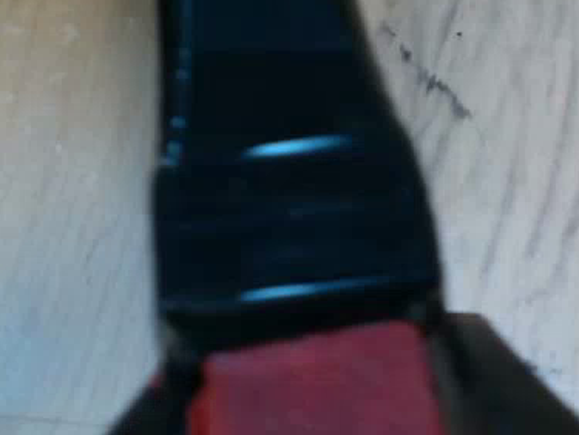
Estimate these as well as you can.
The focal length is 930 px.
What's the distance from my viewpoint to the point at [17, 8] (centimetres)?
23.4

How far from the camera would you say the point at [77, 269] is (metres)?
0.210

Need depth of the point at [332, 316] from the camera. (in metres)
0.088

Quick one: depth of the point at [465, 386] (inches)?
4.2

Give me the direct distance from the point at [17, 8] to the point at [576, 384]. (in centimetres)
15.9

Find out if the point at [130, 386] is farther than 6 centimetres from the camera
Yep

